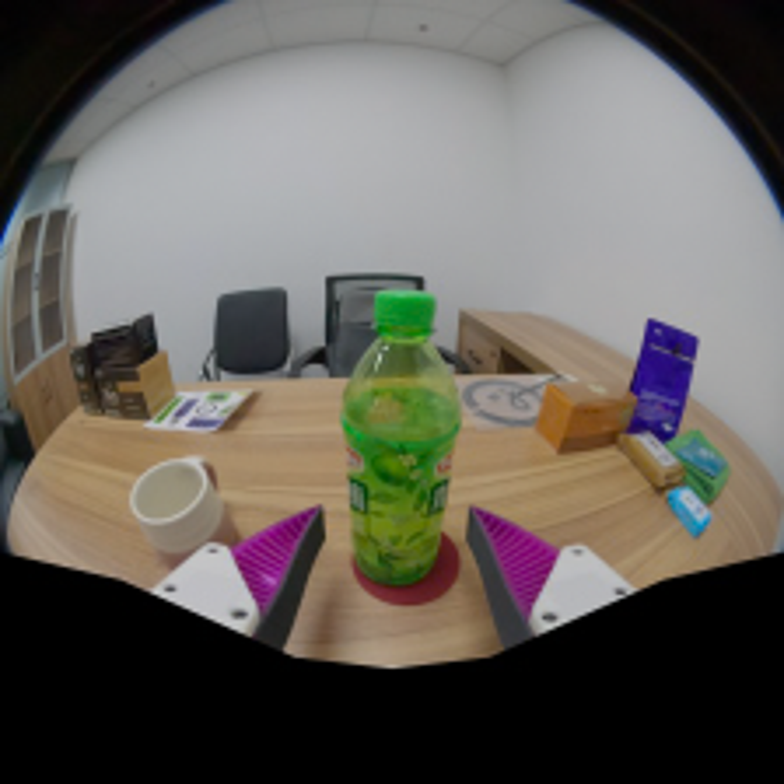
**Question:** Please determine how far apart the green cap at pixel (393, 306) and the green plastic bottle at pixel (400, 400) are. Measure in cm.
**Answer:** 4.2

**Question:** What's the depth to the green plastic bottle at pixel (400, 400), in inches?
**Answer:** 5.3

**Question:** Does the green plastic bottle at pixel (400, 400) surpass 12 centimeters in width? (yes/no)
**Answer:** No

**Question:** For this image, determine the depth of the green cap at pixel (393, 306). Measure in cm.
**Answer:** 13.1

